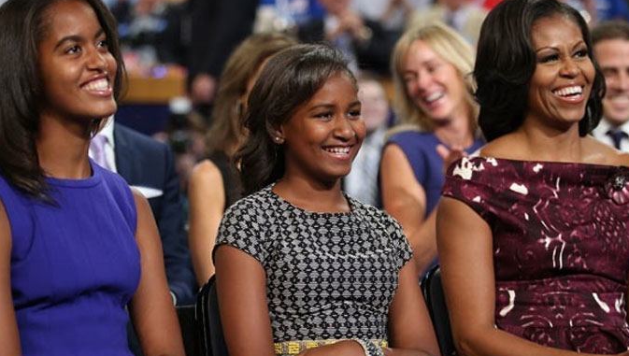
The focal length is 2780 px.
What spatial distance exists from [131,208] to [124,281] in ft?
1.17

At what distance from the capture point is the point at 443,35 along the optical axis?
9984mm

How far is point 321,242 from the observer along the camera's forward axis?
6883mm

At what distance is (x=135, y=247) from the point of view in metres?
6.49

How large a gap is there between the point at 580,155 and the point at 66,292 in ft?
6.62

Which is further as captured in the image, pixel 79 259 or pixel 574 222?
pixel 574 222

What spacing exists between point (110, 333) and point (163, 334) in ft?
0.97

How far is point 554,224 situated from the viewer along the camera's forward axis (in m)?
7.24

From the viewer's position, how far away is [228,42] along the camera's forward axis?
1742cm

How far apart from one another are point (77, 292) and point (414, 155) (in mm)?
3611

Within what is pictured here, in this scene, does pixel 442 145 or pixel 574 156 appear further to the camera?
pixel 442 145

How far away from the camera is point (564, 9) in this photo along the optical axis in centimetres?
756

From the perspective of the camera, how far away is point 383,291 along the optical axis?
694 cm

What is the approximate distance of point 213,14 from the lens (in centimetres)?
1791

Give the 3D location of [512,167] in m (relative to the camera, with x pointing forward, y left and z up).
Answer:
(7.37, -0.52, 0.03)

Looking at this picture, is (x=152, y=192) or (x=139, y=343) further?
(x=152, y=192)

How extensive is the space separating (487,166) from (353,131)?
47cm

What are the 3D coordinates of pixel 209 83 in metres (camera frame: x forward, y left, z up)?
(17.08, 0.64, 0.58)

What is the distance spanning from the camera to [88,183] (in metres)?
6.37

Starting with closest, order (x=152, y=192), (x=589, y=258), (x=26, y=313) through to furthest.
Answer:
1. (x=26, y=313)
2. (x=589, y=258)
3. (x=152, y=192)

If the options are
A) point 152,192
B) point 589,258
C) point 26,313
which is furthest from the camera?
point 152,192

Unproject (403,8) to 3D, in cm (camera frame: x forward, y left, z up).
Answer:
(1833, -58, 111)

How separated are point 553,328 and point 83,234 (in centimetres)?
148
